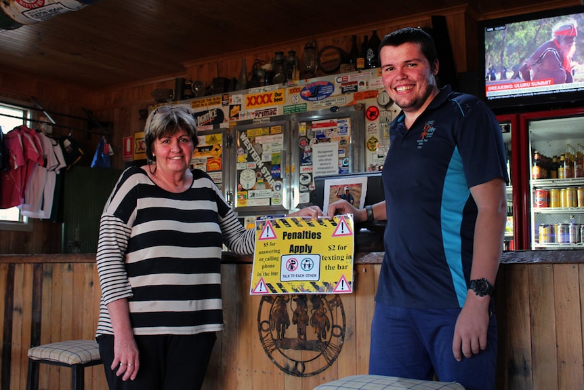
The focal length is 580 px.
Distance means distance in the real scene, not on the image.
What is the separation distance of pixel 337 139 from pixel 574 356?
361 centimetres

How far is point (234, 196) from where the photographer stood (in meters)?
5.79

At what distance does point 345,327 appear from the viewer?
7.36 feet

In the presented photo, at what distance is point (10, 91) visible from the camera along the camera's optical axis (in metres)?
6.96

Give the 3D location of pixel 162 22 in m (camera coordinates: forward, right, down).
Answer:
(5.48, -1.22, -1.62)

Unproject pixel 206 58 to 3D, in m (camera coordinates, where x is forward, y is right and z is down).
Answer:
(6.52, -0.96, -1.53)

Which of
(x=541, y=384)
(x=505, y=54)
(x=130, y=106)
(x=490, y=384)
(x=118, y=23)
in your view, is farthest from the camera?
(x=130, y=106)

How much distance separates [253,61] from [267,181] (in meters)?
1.46

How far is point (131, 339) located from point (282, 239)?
27.9 inches

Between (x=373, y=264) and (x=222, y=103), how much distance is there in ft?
13.4

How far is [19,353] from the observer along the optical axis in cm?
336

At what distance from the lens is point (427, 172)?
163 centimetres

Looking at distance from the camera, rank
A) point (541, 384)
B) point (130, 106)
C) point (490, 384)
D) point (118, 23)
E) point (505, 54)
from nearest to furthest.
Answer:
point (490, 384) < point (541, 384) < point (505, 54) < point (118, 23) < point (130, 106)

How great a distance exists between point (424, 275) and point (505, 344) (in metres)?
0.53

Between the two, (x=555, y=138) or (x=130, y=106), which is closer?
(x=555, y=138)

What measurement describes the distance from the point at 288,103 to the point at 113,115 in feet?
10.4

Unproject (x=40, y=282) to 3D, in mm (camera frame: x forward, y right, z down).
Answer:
(3240, -1401, 487)

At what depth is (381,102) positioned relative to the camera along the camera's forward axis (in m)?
5.04

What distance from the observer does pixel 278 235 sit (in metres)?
2.39

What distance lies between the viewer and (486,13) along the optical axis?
5.21 meters

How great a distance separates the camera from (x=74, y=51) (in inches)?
247

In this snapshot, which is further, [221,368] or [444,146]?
[221,368]

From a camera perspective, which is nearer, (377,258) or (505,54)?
(377,258)
